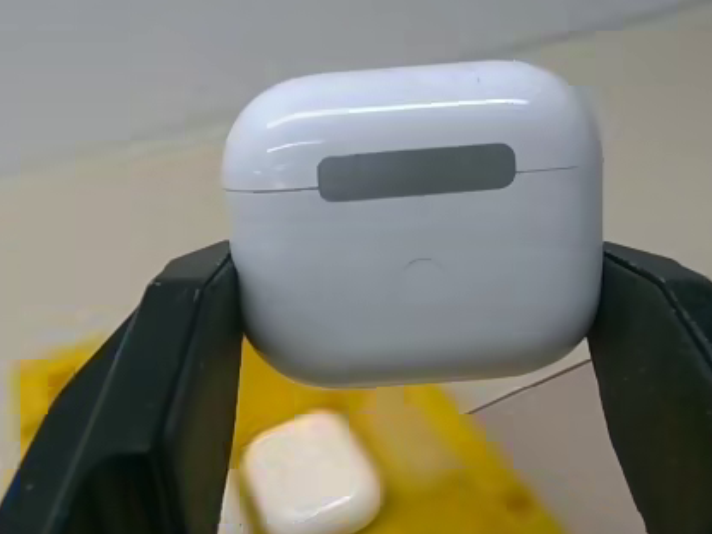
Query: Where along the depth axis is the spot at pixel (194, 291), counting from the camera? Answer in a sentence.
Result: The distance between the lens and the spot at pixel (194, 291) is 3.2 inches.
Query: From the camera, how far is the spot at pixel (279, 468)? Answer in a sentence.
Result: In this image, the depth of the spot at pixel (279, 468) is roughly 9.6 inches.
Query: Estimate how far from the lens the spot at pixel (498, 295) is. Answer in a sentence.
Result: The spot at pixel (498, 295) is at a depth of 3.4 inches.
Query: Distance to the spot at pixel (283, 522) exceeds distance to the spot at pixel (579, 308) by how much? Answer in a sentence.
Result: Relative to the spot at pixel (579, 308), the spot at pixel (283, 522) is further back by 5.5 inches.
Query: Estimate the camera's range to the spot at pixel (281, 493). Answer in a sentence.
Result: From where the picture was taken, the spot at pixel (281, 493) is about 9.3 inches away.
